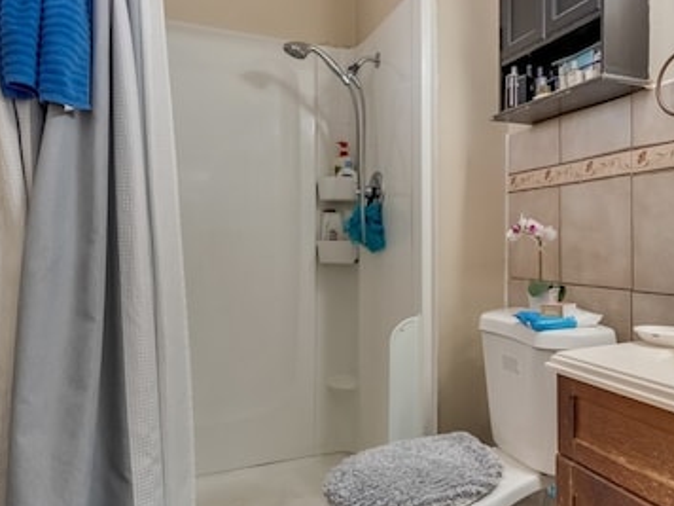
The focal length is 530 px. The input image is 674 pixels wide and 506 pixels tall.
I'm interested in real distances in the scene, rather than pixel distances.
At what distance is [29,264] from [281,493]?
1272 millimetres

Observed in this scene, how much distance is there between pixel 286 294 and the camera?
2445 mm

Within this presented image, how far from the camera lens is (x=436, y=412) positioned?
1.72 metres

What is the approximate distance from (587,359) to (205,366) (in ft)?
5.83

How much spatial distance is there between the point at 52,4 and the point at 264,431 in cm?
174

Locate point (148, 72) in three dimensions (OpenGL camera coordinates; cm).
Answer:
(-48, 48, -154)

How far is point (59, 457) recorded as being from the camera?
1.44 meters

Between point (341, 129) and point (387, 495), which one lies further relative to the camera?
point (341, 129)

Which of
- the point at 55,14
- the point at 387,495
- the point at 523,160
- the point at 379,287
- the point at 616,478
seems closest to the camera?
the point at 616,478

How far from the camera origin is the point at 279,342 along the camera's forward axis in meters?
2.44

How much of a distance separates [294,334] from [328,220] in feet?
1.71

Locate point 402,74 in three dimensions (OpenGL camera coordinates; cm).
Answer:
(24, 63, -187)

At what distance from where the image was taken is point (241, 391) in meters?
2.40

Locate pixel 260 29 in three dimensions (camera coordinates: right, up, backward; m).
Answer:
(-0.32, 0.99, -2.44)

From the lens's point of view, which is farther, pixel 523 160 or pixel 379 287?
pixel 379 287

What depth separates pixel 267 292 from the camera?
2.43 m

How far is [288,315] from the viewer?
96.3 inches

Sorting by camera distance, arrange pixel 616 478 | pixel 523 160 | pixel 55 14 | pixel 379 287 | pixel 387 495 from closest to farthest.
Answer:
pixel 616 478
pixel 387 495
pixel 55 14
pixel 523 160
pixel 379 287

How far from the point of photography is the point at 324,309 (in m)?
2.48

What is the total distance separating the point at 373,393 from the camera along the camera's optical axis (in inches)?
85.8

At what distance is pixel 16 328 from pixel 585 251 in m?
1.45

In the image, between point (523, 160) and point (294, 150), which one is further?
point (294, 150)

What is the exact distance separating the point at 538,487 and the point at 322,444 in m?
1.40
